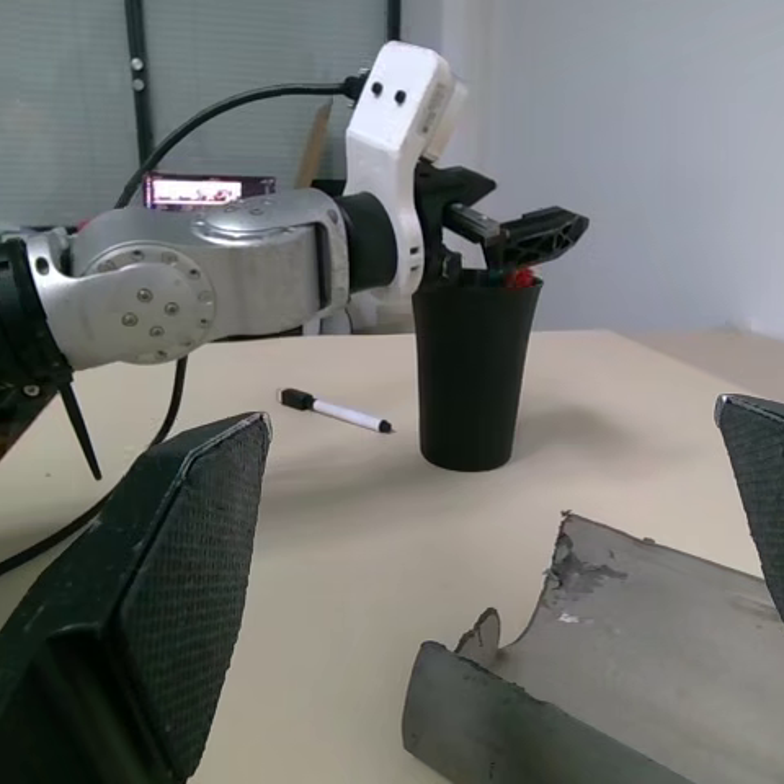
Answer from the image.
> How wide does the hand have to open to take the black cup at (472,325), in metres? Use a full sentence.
The width of the black cup at (472,325) is 0.062 metres.
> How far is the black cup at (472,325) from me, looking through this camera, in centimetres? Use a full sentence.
From the lens, the black cup at (472,325) is about 35.5 centimetres away.
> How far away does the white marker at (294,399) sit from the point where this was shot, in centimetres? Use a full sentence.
The depth of the white marker at (294,399) is 48.8 centimetres.
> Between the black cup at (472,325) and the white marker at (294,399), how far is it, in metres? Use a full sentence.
The distance separating the white marker at (294,399) and the black cup at (472,325) is roughly 0.187 metres.
